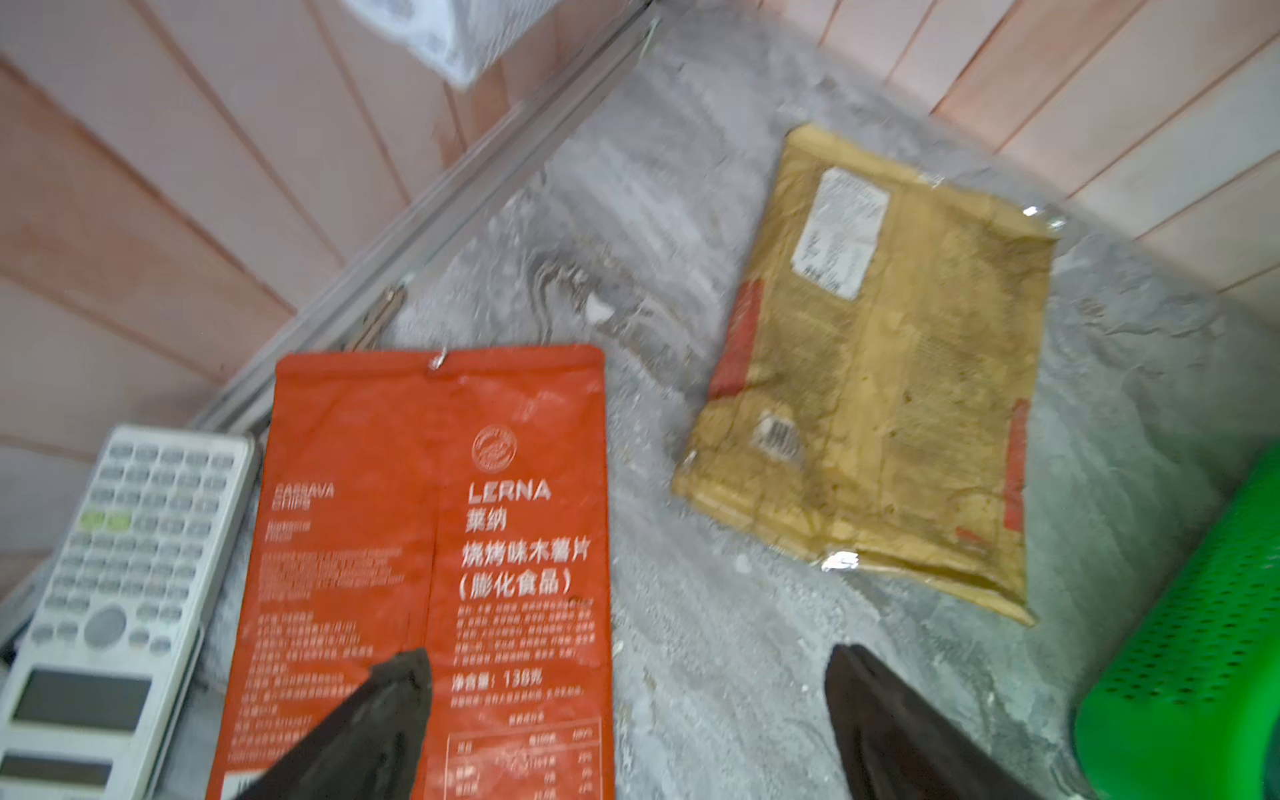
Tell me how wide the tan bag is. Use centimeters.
19.7 centimetres
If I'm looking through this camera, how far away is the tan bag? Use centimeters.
27.3 centimetres
